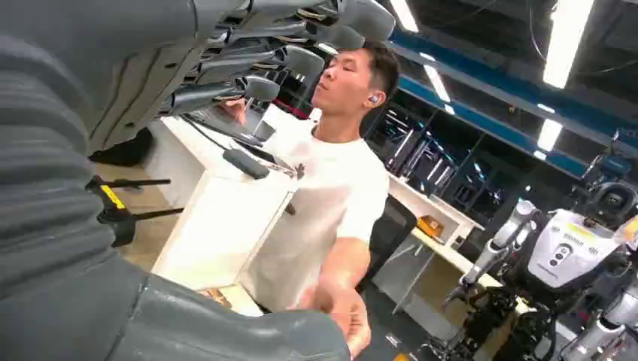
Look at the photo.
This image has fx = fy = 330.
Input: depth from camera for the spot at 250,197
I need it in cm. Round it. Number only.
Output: 53
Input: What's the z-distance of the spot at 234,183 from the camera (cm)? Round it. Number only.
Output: 49
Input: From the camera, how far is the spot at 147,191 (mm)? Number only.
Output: 663
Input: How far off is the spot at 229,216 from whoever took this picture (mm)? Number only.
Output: 525
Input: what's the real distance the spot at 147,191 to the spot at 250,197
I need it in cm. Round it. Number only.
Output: 27
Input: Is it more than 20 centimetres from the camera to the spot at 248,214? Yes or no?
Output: Yes
